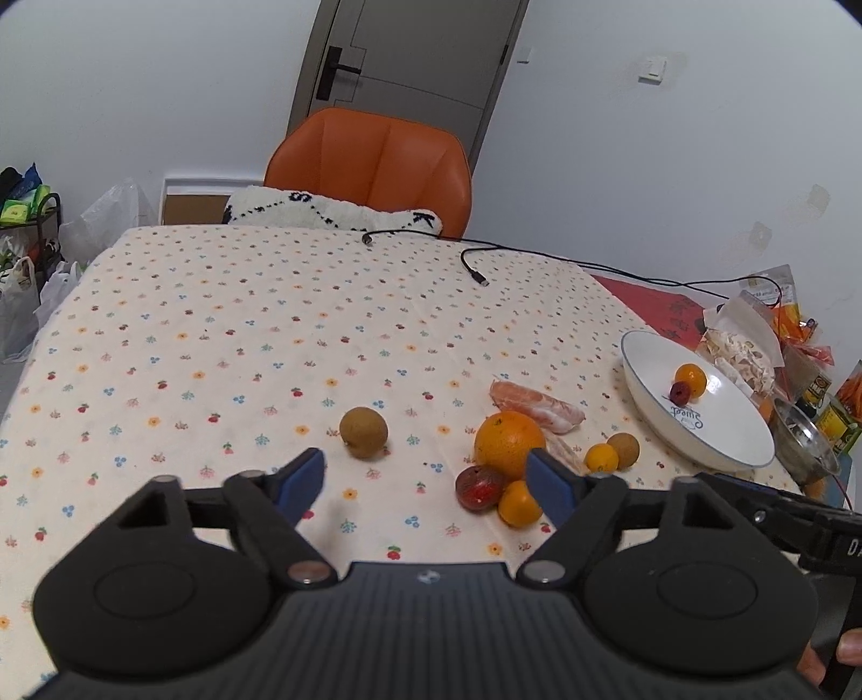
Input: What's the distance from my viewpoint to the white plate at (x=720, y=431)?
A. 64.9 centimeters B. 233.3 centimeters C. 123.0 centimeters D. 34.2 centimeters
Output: D
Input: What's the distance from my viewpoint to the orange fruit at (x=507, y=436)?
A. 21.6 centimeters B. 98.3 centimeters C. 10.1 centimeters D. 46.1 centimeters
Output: A
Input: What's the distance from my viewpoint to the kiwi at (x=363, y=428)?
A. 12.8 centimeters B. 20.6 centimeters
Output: B
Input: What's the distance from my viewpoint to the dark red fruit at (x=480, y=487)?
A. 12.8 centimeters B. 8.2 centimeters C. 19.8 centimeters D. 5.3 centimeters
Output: C
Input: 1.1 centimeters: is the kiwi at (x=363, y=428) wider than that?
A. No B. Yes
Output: B
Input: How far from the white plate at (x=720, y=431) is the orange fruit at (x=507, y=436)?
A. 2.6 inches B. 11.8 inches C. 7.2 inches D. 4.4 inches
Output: B
